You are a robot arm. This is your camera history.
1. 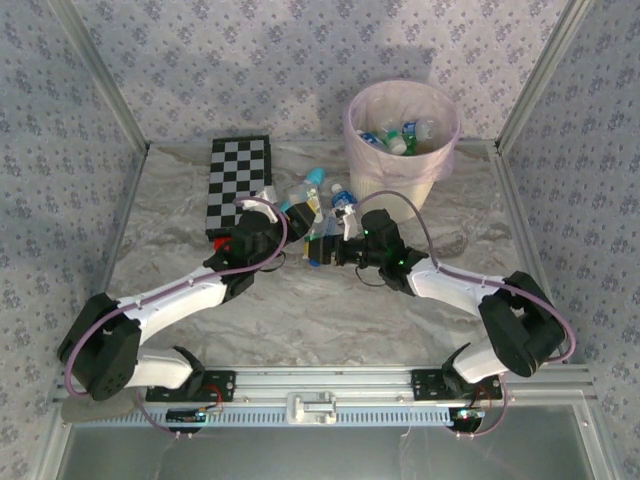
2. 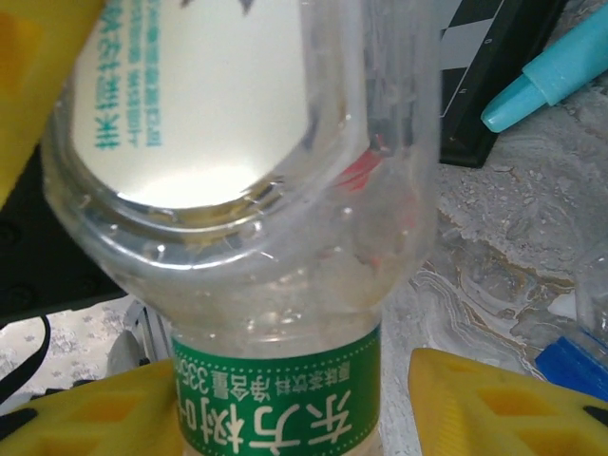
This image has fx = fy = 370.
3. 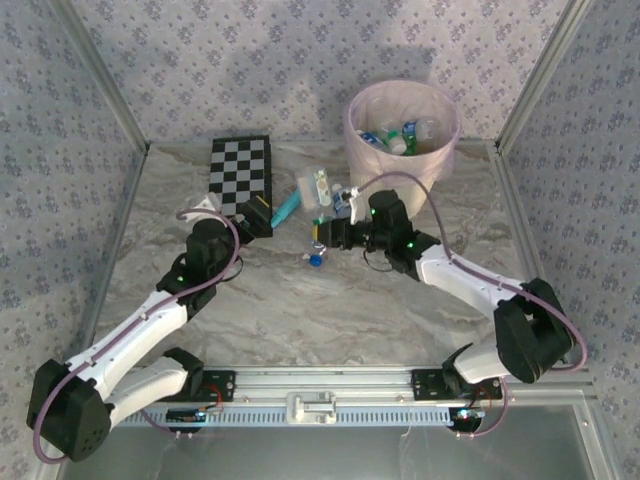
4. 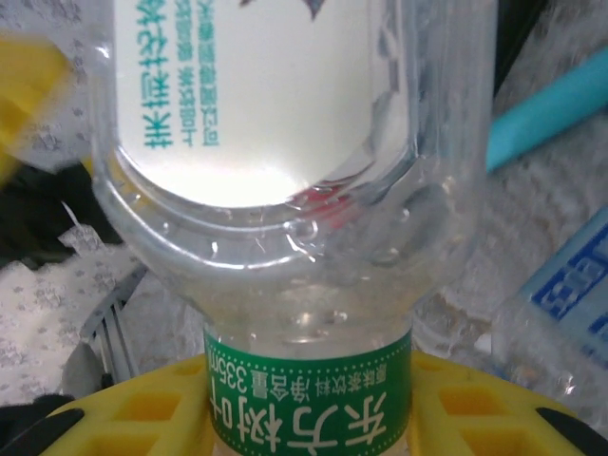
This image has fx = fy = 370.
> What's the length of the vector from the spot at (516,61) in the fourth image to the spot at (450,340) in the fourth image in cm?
Around 25.1 centimetres, point to point.
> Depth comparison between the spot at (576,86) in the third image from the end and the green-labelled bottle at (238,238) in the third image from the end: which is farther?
I'd go with the spot at (576,86) in the third image from the end.
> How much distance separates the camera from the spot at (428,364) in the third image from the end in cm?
It's roughly 8.1 centimetres from the lens.
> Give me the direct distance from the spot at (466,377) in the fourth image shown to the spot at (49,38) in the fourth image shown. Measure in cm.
I'd say 64.4 centimetres.
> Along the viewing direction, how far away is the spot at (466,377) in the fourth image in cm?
It's 7.4 centimetres away.
